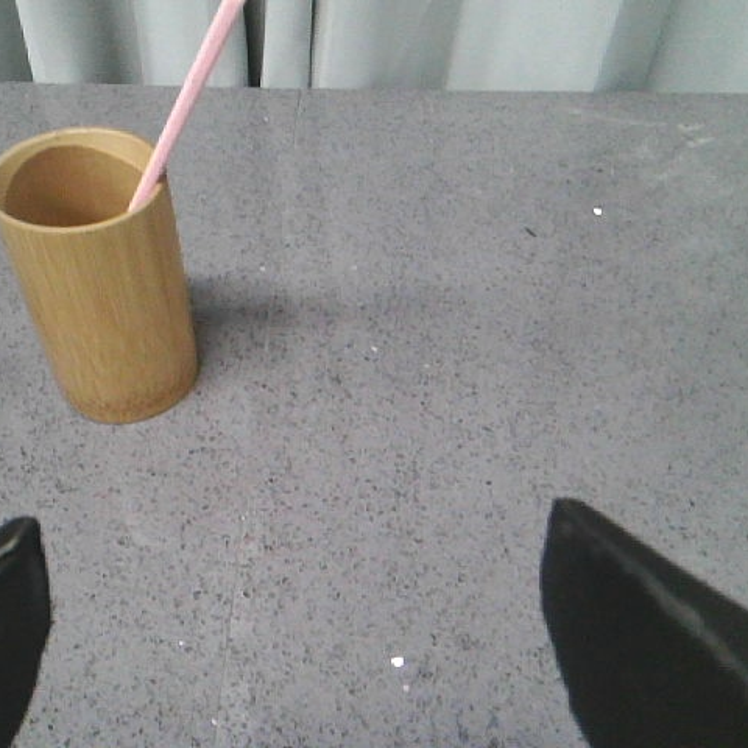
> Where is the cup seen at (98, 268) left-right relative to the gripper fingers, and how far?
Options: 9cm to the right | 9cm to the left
9cm to the left
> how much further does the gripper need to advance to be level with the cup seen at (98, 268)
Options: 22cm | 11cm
22cm
